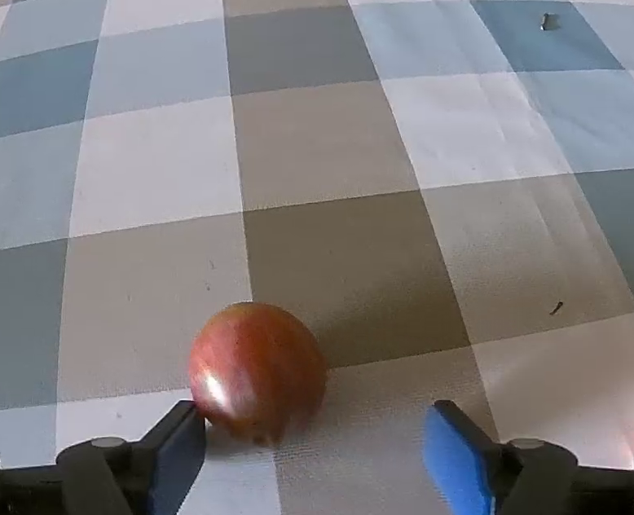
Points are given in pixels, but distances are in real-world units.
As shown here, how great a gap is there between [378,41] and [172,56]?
0.308ft

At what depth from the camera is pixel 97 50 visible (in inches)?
10.52

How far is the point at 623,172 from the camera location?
220 mm

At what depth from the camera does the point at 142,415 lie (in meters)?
0.17

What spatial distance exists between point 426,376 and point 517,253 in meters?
0.06

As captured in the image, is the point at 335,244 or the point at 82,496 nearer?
the point at 82,496

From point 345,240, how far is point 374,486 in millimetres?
81

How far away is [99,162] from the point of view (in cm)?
22.2

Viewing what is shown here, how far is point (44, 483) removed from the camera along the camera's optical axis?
85 millimetres

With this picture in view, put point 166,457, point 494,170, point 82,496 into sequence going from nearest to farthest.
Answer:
point 82,496
point 166,457
point 494,170

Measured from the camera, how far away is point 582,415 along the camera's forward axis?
163 mm

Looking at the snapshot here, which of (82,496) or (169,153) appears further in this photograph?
(169,153)

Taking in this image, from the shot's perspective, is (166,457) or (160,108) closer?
(166,457)

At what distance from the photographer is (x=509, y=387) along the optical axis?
169 mm

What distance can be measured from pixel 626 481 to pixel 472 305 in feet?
0.34

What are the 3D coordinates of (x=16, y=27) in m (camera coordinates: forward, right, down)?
(0.286, -0.163, -0.126)

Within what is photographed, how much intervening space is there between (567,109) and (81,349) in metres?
0.21

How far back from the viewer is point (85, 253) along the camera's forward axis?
7.77 inches

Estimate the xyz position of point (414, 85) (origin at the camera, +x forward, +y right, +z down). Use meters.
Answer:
(0.247, 0.041, -0.073)

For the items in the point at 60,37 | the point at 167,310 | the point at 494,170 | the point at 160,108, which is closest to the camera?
the point at 167,310

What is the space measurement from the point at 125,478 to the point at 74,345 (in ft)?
0.30

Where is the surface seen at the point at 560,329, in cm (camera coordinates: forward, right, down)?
(18.0, 7.6, 2.2)

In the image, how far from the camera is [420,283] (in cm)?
19.0
